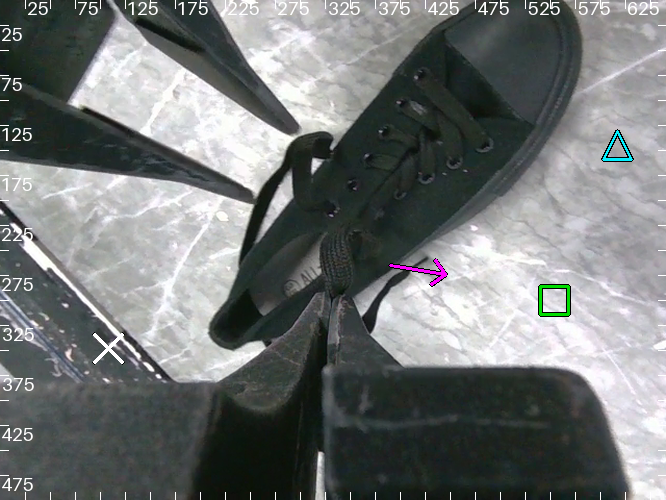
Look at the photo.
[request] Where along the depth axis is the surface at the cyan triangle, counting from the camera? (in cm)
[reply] Roughly 24.2 cm.
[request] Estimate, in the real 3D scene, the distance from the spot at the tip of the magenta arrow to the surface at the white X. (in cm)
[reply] Roughly 28.1 cm.
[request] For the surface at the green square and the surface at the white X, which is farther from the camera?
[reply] The surface at the white X.
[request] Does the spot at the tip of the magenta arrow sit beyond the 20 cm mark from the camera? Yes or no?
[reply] Yes.
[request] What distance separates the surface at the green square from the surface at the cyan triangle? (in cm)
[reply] Roughly 9.6 cm.
